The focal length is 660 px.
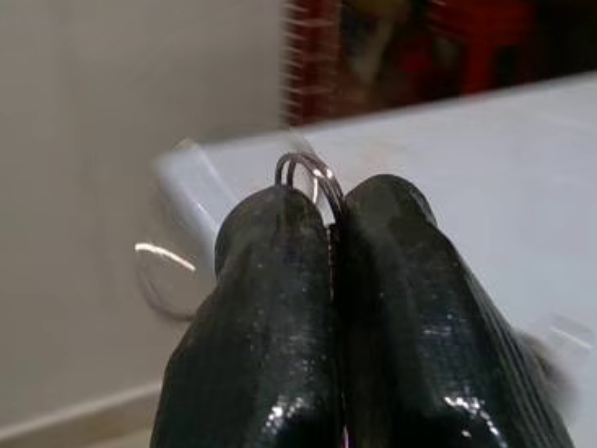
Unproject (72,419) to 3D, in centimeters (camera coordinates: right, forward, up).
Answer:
(-34.8, 103.0, -29.7)

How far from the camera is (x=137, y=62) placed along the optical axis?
0.834 metres

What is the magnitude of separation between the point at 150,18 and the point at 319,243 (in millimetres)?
807

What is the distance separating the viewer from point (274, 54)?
89.7 cm

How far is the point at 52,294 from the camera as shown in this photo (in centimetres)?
92.7

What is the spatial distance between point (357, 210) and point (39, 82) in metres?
0.809

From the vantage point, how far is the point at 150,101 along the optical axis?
863 millimetres

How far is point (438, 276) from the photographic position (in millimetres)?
69

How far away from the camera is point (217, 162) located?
0.436m

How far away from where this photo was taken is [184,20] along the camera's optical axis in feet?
2.733

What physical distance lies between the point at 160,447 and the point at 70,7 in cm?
82.1

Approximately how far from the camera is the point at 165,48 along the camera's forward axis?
2.754 feet

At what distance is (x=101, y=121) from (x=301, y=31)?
292mm

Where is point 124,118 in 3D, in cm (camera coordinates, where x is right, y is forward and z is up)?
(-23.1, 85.8, 14.1)

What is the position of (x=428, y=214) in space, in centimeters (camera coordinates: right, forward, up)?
(1.9, 10.1, 0.2)

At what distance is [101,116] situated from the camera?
847mm
